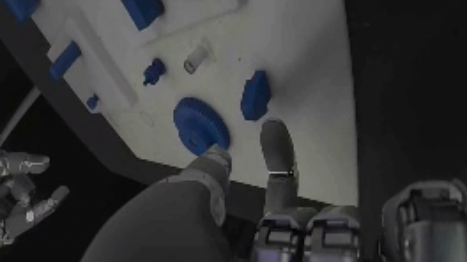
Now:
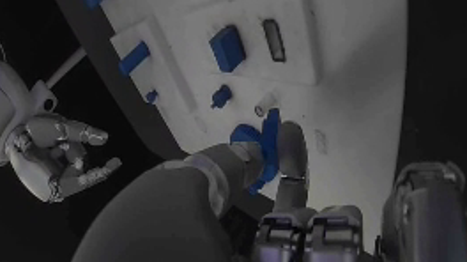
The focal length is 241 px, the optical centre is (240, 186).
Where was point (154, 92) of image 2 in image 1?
[95, 97]
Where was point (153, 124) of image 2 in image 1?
[106, 140]
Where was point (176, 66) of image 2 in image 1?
[107, 56]
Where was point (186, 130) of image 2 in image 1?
[135, 131]
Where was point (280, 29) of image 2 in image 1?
out of view
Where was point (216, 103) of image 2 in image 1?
[149, 79]
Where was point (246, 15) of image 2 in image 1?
out of view
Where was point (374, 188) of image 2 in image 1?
[336, 120]
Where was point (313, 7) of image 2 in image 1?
out of view
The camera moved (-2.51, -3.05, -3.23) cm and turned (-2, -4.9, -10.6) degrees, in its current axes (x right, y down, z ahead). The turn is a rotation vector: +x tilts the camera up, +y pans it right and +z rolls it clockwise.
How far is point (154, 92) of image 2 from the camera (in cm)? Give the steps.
In image 1: (95, 97)
Lens distortion: too large to triangulate
Depth by eye ≈ 31.6 cm
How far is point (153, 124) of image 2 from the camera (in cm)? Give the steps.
In image 1: (106, 140)
Lens distortion: too large to triangulate
Depth by eye ≈ 49.9 cm
